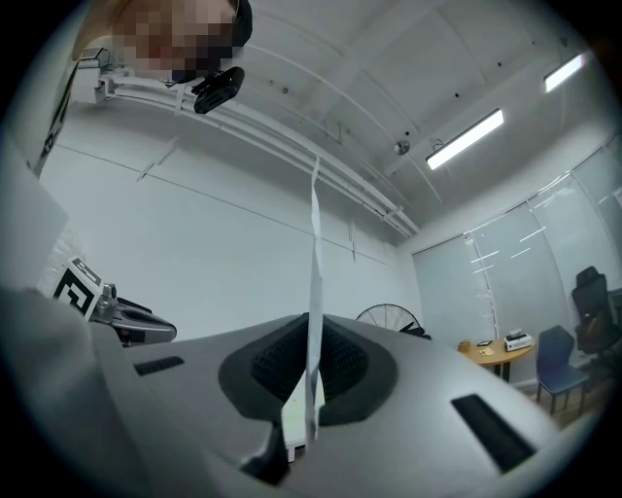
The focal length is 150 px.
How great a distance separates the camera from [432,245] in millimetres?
2110

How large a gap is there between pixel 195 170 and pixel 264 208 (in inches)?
31.75

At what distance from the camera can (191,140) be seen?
1177 millimetres

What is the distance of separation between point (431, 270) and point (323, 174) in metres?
2.30

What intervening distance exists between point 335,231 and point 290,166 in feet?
3.65

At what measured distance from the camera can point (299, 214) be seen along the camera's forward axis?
5.462ft

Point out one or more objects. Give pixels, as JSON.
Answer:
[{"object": "sheet", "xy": [314, 254]}]

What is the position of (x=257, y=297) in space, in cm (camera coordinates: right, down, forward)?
(-43.7, 40.8, 108.1)

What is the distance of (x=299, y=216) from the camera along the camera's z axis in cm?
164.7

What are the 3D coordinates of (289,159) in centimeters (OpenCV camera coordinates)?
(-24.2, -89.2, 138.2)

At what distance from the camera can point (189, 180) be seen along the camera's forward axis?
3.459 feet

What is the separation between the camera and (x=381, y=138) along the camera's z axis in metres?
1.96

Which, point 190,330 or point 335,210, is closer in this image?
point 190,330

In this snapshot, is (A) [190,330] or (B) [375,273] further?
(B) [375,273]

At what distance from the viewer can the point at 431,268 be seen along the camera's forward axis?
2.05 meters

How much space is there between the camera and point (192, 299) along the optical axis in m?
0.82

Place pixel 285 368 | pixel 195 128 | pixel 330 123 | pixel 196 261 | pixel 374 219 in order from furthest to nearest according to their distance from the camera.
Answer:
pixel 374 219 → pixel 330 123 → pixel 195 128 → pixel 196 261 → pixel 285 368

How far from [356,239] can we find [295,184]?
1.15 m
